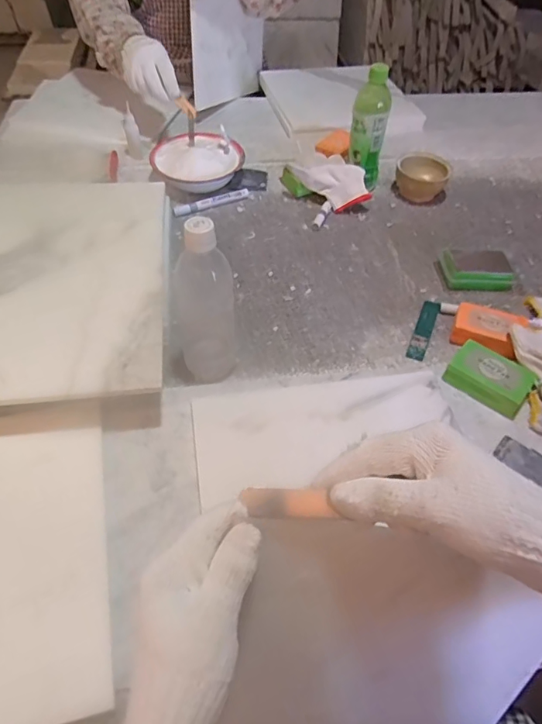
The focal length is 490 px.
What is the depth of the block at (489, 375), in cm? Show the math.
Endpoints: (452, 357), (526, 400)
True span ≈ 10.6 cm
Span in pixels = √((526 - 452)² + (400 - 357)²) = 86 px
Distance from the camera = focal length × true span / span in pixels = 490 × 10.6 / 86 = 60.4 cm
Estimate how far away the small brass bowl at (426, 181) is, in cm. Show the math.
Endpoints: (394, 178), (449, 177)
True span ≈ 10.3 cm
Span in pixels = √((449 - 394)² + (178 - 177)²) = 55 px
Distance from the camera = focal length × true span / span in pixels = 490 × 10.3 / 55 = 91.8 cm
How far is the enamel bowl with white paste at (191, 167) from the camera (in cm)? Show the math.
Endpoints: (149, 159), (245, 159)
True span ≈ 17.6 cm
Span in pixels = 245 - 149 = 96 px
Distance from the camera = focal length × true span / span in pixels = 490 × 17.6 / 96 = 89.8 cm
